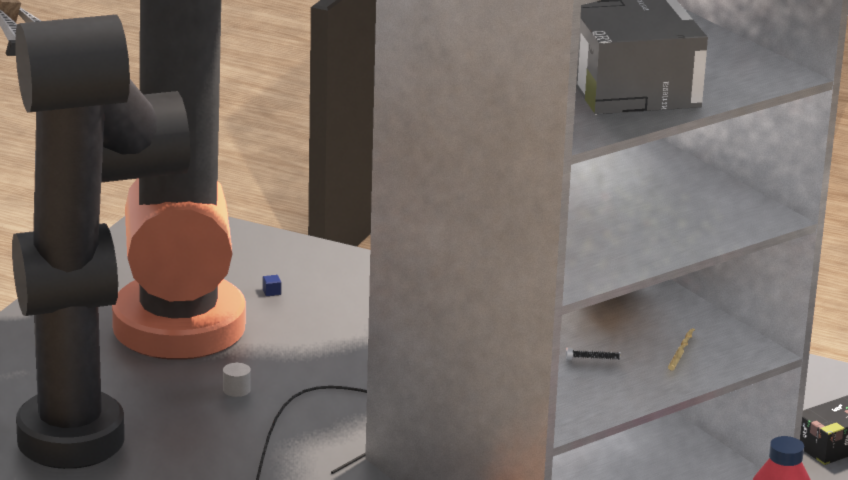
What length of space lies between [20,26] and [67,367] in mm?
371

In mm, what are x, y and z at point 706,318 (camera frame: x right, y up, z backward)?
(271, -75, -2446)

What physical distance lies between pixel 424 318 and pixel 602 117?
28.3 centimetres

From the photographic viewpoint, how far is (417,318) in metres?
2.340

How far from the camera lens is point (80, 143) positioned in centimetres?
226.3

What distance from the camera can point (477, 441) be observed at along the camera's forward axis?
7.568ft

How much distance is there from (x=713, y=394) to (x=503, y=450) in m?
0.205

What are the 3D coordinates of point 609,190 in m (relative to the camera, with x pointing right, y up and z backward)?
(0.172, 0.046, -2.367)

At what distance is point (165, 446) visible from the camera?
2.491 metres

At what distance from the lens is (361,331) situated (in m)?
2.711

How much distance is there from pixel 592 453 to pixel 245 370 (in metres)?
0.366

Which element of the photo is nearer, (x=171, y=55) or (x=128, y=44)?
(x=171, y=55)

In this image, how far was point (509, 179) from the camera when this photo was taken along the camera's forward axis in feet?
7.100

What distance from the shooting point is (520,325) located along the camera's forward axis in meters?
2.204

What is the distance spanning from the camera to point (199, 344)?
2.638 metres

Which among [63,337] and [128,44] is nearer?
[63,337]

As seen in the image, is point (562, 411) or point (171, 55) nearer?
point (562, 411)
